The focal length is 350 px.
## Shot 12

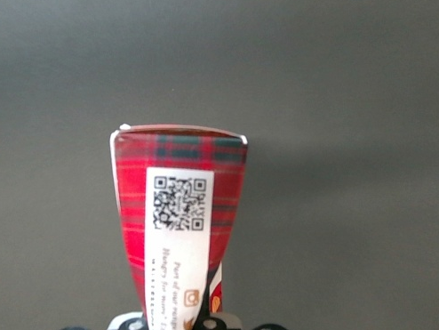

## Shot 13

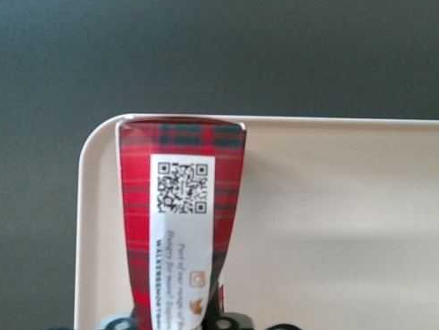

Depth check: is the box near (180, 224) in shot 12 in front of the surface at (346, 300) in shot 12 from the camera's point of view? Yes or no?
yes
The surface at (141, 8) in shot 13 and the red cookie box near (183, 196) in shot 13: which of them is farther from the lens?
the surface at (141, 8) in shot 13
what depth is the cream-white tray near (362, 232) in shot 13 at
roughly 24.0 centimetres
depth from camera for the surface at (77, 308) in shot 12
roughly 29.0 centimetres
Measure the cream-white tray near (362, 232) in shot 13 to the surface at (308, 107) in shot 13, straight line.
roughly 9.4 centimetres
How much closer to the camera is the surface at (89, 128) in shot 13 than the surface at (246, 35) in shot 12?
4.2 centimetres
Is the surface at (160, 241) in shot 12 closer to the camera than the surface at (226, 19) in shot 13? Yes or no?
yes
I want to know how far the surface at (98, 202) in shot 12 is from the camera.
roughly 28.5 centimetres
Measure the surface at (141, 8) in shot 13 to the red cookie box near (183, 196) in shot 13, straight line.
roughly 19.9 centimetres
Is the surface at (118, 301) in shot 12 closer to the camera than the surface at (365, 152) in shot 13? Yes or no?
no
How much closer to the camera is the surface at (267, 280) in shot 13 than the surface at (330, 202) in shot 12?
5.4 centimetres
